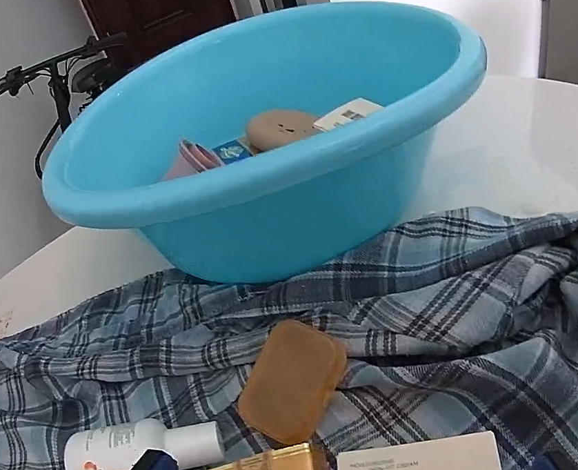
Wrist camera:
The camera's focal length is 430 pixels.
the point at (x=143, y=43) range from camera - 354.7 cm.
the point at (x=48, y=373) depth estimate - 25.4 cm.
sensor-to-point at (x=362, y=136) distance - 16.4 cm.
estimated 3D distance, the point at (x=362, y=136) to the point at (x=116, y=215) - 10.9 cm.
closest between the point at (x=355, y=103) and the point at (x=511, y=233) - The point at (x=511, y=233).
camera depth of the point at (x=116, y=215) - 17.8 cm.
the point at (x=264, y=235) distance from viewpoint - 22.3 cm.
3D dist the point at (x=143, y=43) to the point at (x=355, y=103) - 392.2 cm.
